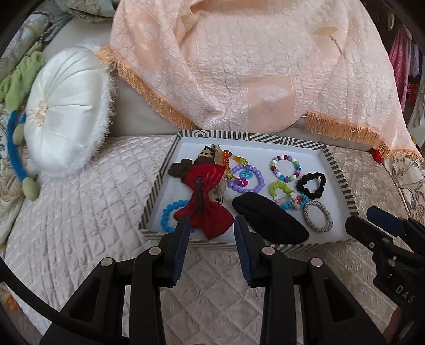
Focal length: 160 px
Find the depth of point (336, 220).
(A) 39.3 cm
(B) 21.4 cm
(B)
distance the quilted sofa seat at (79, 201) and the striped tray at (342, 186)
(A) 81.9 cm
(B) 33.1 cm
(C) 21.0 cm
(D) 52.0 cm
(D)
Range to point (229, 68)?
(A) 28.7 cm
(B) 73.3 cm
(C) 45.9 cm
(A)
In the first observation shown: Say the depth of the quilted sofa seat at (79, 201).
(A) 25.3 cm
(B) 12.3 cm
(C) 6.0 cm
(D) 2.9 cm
(A)
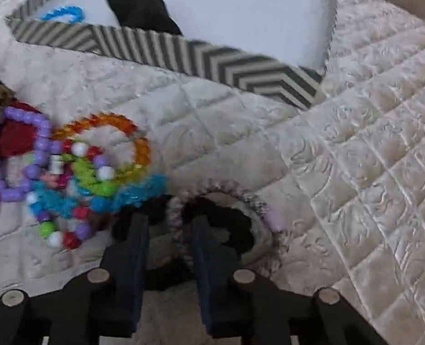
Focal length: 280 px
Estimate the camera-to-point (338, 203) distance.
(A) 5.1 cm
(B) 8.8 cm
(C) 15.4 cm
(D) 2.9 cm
(C)
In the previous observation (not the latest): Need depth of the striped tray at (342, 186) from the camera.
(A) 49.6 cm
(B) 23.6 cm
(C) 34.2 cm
(B)
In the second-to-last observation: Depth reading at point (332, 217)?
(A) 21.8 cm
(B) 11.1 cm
(A)
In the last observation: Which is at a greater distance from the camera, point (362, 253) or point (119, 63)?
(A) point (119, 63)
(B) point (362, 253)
(A)
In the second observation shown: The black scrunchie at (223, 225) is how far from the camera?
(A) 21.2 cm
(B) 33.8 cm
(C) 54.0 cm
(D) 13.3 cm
(D)
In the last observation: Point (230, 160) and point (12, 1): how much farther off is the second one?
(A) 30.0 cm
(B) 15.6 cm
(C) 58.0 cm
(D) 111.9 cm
(B)
